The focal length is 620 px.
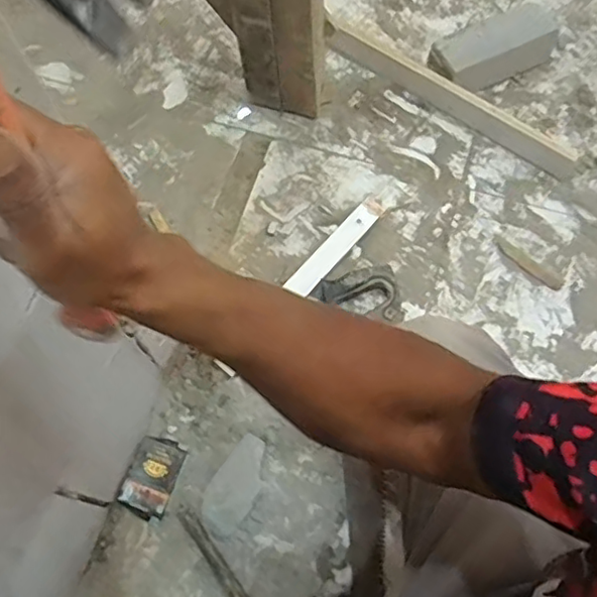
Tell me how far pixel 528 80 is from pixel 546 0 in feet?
0.61

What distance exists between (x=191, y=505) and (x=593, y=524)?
0.61 metres

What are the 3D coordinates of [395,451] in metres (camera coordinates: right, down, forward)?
(0.059, 0.093, 0.383)

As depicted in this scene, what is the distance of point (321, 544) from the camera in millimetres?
807

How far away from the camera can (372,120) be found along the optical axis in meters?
1.04

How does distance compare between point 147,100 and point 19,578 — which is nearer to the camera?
point 19,578

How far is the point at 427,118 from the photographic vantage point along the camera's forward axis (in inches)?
41.10

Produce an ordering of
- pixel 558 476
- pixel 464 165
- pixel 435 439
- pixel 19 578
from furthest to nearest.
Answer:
pixel 464 165 > pixel 19 578 > pixel 435 439 > pixel 558 476

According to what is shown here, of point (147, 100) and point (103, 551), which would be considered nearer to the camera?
point (103, 551)

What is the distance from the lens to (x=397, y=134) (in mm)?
1038

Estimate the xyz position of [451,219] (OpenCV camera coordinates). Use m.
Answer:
(0.239, -0.124, 0.979)

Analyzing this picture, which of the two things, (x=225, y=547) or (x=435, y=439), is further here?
(x=225, y=547)

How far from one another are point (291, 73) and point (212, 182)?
213 millimetres

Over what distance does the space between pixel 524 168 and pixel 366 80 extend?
0.31 meters

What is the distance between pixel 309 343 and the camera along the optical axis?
349 mm

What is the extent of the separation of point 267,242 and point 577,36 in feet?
2.21

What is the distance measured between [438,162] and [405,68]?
0.17m

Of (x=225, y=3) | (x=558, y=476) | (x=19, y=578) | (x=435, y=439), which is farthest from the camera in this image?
(x=225, y=3)

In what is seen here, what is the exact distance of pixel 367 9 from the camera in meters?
1.14

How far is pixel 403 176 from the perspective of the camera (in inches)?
39.77

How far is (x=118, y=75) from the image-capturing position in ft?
3.55

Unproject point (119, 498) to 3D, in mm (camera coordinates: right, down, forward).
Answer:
(-232, 259, 807)

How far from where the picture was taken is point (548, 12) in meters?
1.11
